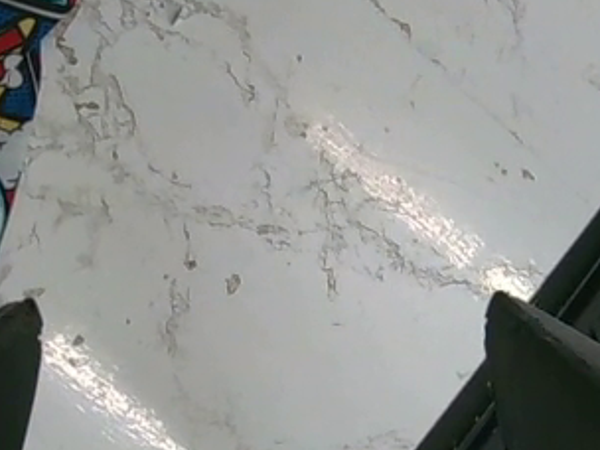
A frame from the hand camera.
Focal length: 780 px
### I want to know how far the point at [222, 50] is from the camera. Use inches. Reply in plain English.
I'd say 16.4 in.

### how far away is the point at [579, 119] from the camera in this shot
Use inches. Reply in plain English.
It's about 18.0 in away.

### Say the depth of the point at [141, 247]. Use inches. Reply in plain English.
16.0 in from the camera.

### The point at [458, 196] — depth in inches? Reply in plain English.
Around 17.4 in.

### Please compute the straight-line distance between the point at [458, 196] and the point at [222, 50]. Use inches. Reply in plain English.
~6.1 in

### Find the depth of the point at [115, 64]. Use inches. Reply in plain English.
Close to 15.9 in.

